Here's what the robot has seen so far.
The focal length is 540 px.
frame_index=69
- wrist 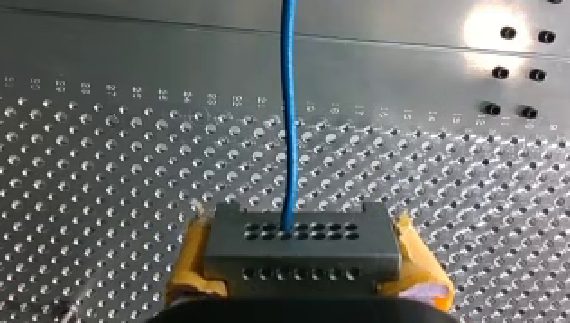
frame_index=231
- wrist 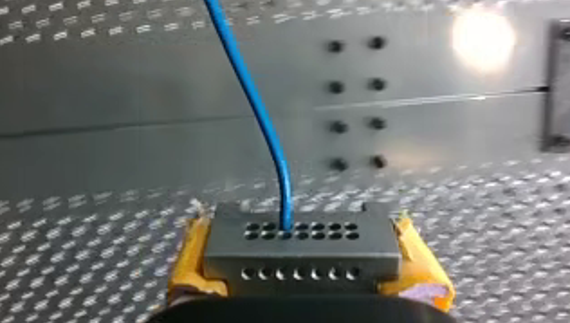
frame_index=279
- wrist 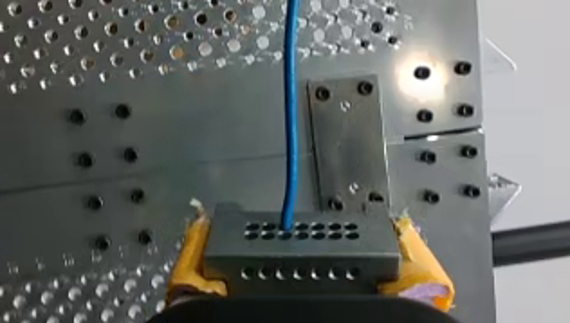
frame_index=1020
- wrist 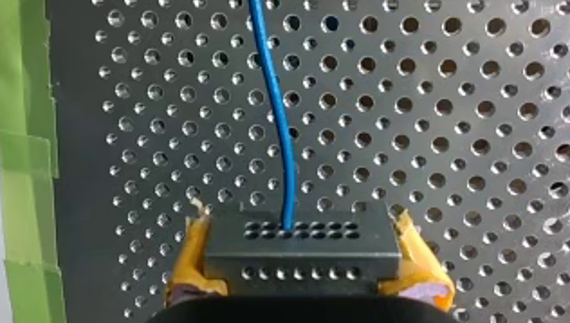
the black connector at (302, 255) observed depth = 4.5in
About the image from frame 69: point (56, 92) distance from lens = 17.2in
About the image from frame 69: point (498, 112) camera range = 17.2in
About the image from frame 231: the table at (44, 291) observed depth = 17.5in
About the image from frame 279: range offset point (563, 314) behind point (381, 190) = 2.4in
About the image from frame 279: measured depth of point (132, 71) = 14.8in
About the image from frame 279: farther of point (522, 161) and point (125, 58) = point (522, 161)
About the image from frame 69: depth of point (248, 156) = 17.8in
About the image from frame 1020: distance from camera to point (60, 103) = 12.9in
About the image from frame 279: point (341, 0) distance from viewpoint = 14.8in
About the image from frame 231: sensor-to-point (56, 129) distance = 16.3in
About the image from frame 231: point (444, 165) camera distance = 16.7in
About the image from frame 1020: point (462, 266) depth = 11.9in
